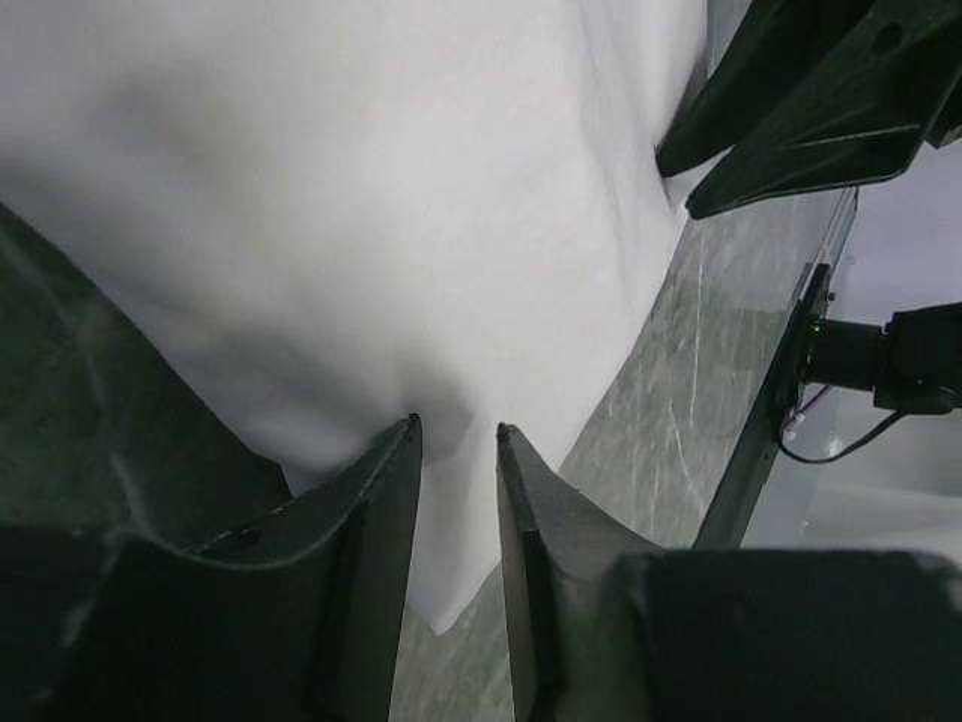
**Question:** Determine if the end effector, advanced 0.04 meters along its pointing direction, would still be short of the white cloth @ (366, 211).
(A) Yes
(B) No
**Answer:** B

**Question:** Estimate how far the white cloth @ (366, 211) sits to the left or right of the gripper tips.
**Answer:** left: 0.018 meters

